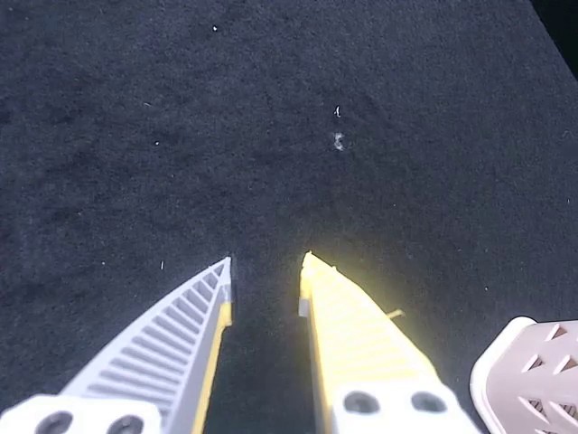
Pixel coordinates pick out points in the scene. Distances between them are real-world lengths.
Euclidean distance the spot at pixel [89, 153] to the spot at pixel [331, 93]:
13 centimeters.
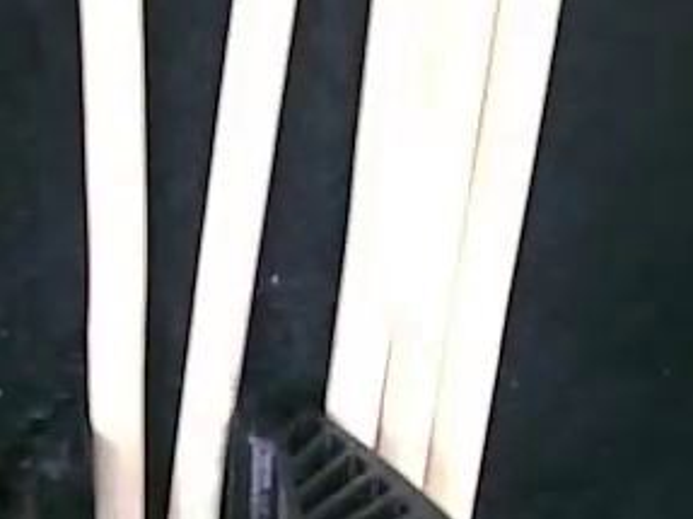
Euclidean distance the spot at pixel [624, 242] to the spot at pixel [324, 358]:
3 centimeters.
